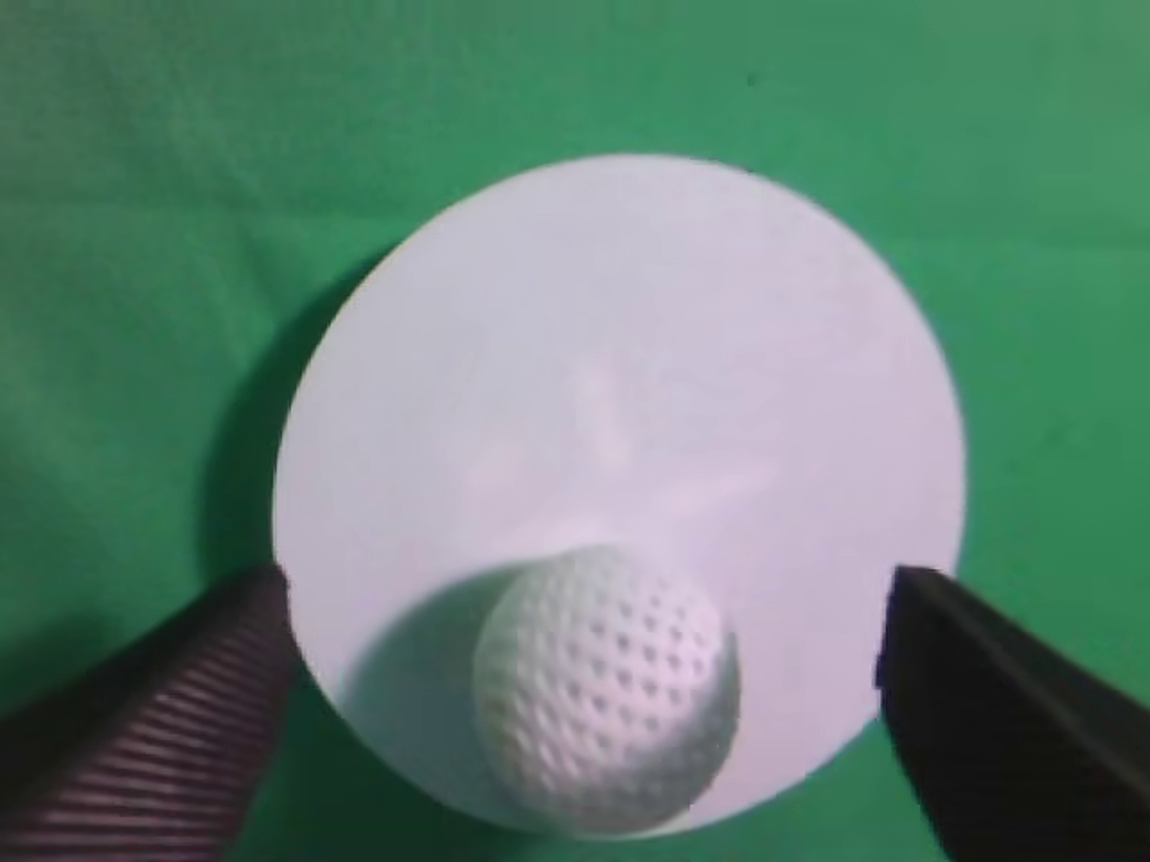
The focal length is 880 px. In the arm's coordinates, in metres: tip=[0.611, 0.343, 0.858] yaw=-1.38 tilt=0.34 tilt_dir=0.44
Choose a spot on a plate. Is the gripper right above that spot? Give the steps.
Plate: pixel (620, 360)
Where the gripper would land: (592, 630)
Offset right in the image ~ 0.002 m
Offset up in the image ~ 0.037 m
Image right, in the arm's axes = (cos(yaw), sin(yaw)) = (cos(-1.38), sin(-1.38)) = (0.190, -0.982)
Image up, in the arm's axes = (-sin(yaw), cos(yaw)) = (0.982, 0.190)
Move = offset right * image right + offset up * image up = 0.002 * (0.190, -0.982) + 0.037 * (0.982, 0.190) = (0.037, 0.005) m
Goal = tip + move = (0.611, 0.343) + (0.037, 0.005) = (0.648, 0.348) m
Length of the move = sqrt(0.037**2 + 0.005**2) = 0.037 m
Lined up (within 0.02 m)? 0.037 >= 0.02, so no
